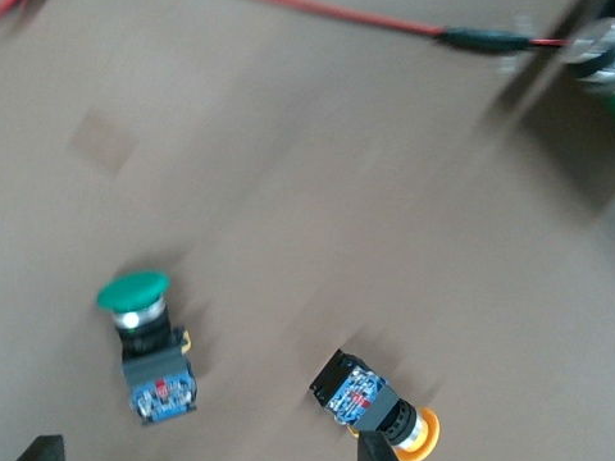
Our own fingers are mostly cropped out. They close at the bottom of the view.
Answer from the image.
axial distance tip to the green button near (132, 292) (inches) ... 3.8
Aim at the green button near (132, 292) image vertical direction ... up
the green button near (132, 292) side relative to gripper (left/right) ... left
